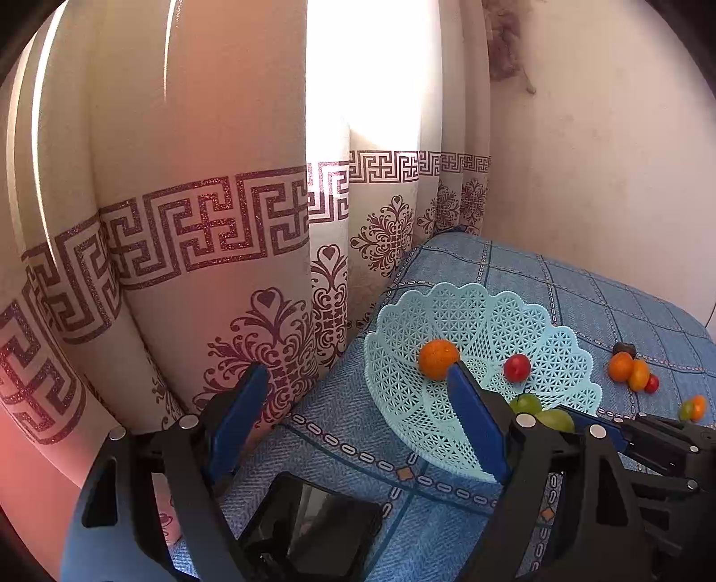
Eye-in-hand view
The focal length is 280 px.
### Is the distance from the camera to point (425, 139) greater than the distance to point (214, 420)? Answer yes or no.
Yes.

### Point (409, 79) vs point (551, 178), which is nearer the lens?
Point (409, 79).

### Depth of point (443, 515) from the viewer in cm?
13.5 cm.

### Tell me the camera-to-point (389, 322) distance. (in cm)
24.6 cm.

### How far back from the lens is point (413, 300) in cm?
26.7 cm.

